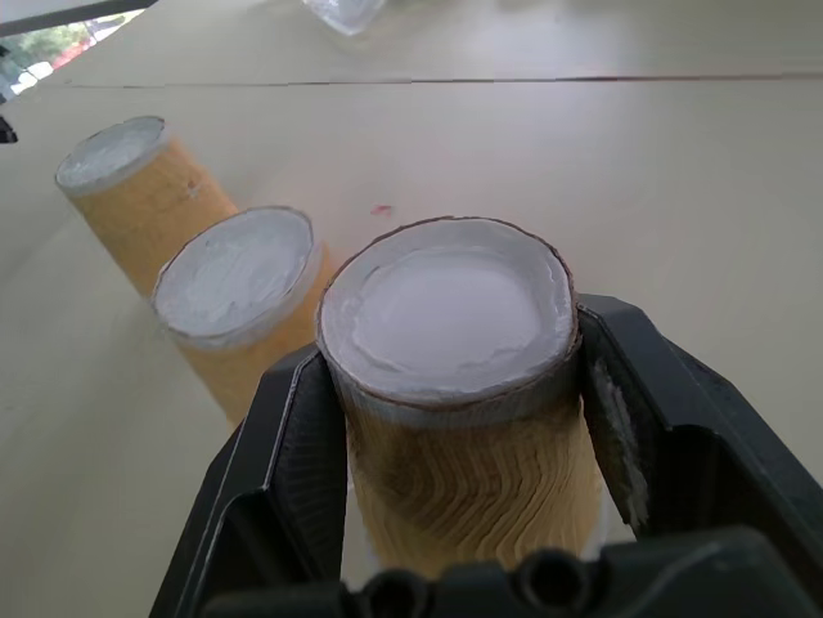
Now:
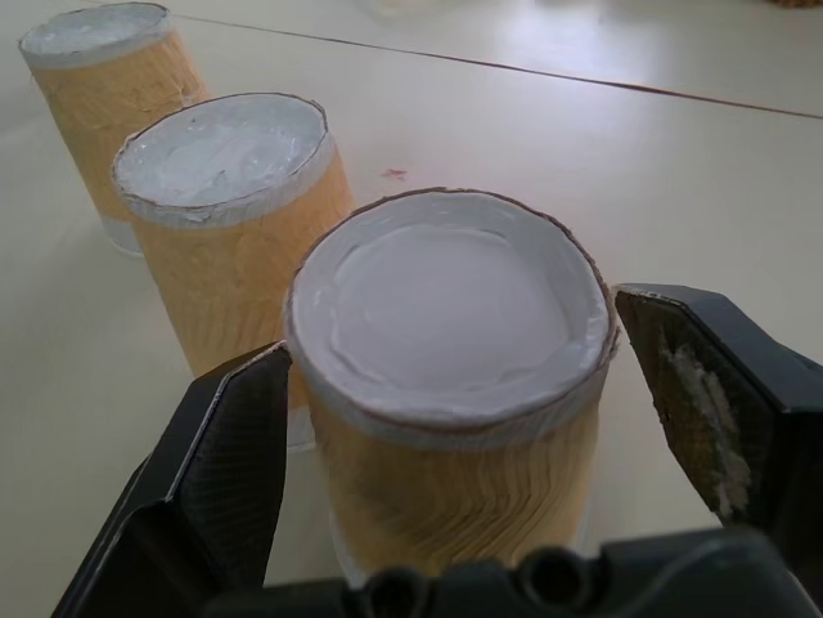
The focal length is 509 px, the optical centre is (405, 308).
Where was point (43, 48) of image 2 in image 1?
[73, 179]
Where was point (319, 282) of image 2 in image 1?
moved
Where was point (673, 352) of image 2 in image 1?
on the gripper
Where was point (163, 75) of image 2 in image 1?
[172, 178]
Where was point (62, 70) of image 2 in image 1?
[90, 194]
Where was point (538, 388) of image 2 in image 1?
moved
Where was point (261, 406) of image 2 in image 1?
on the gripper
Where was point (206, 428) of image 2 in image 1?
on the gripper
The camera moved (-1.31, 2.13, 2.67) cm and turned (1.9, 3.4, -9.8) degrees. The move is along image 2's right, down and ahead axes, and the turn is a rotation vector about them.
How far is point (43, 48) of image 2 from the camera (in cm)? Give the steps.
In image 1: (73, 179)
Lens distortion: small
With the camera's turn undone = (73, 179) rotated by (-1.9, -3.4, 9.8) degrees = (59, 133)
Shift in y = 133 - 48 = 85 px
Pixels from centre = 133 - 308 = -175 px
Depth = (focal length · move down - pixels from centre · move ahead) / shift = (509 · 2.13 - (-175) · 2.67) / 85 = (1084.17 - (-467.25)) / 85 = 1551.42 / 85 = 18.3 cm
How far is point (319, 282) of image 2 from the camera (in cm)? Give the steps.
In image 1: it moved, so can't triangulate
Estimated depth ≈ 8.4 cm
